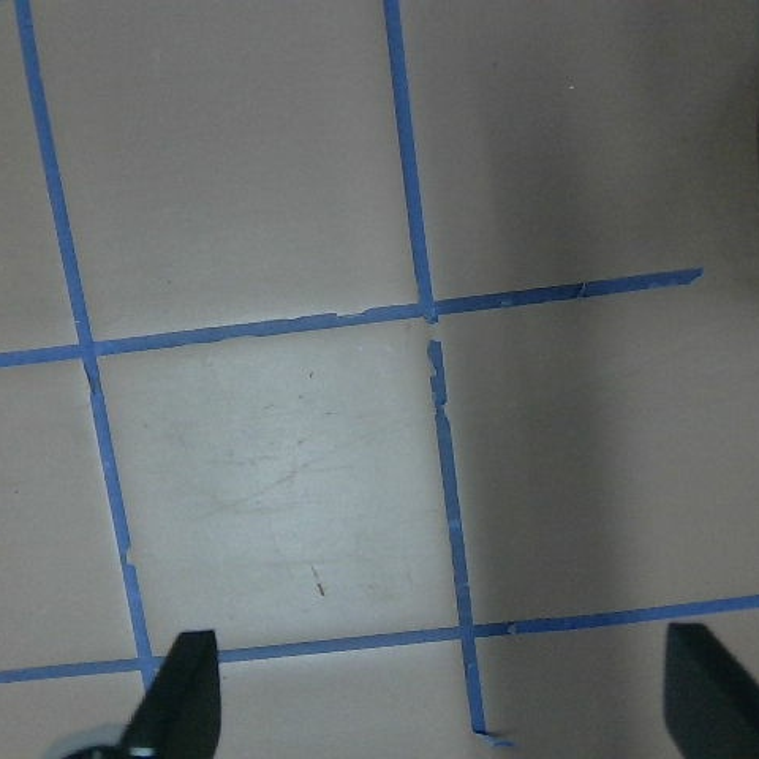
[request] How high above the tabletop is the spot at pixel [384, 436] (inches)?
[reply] About 0.0 inches.
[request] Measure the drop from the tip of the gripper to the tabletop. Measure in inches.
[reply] About 14.0 inches.
